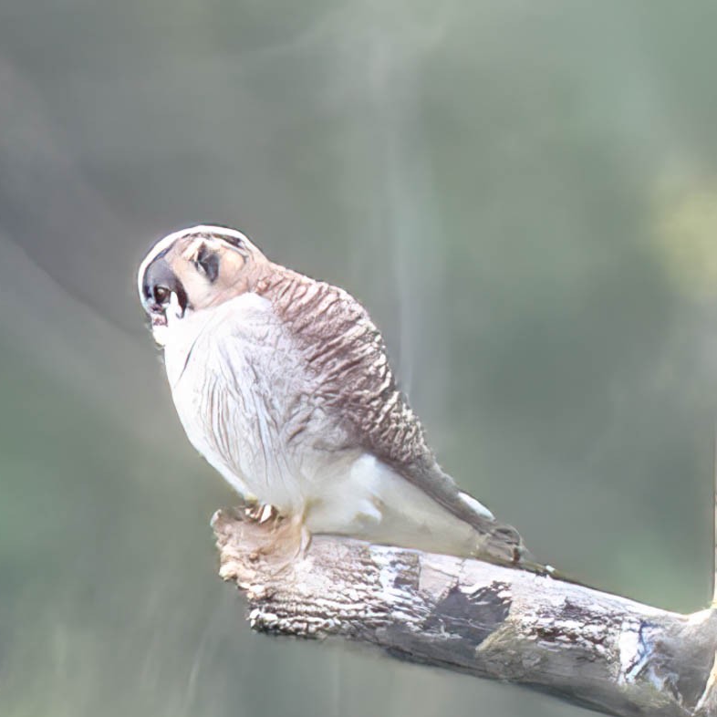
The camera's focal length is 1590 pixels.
### Is pixel (200, 468) more distant from the camera than 50 cm? Yes or no?
yes

### What's the distance to the bird at (304, 403) from the camera position? (in centimetres) A rough figure will do.
65

### distance camera pixel (326, 602)
(in centimetres) A rough figure will do.
66

### Compute the depth of pixel (169, 480) in camera coordinates. (in centimetres) A rough figure will do.
70

### How far is it from pixel (326, 602) over to the bird at (304, 403)? (in centimetres) A rough figure will do.
8

### Depth to pixel (513, 520), please. (in centimetres) A rough figure will do.
66

### Tell me the distance between pixel (513, 520) and pixel (200, 468). (in centimetres) A rough figure will do.
14

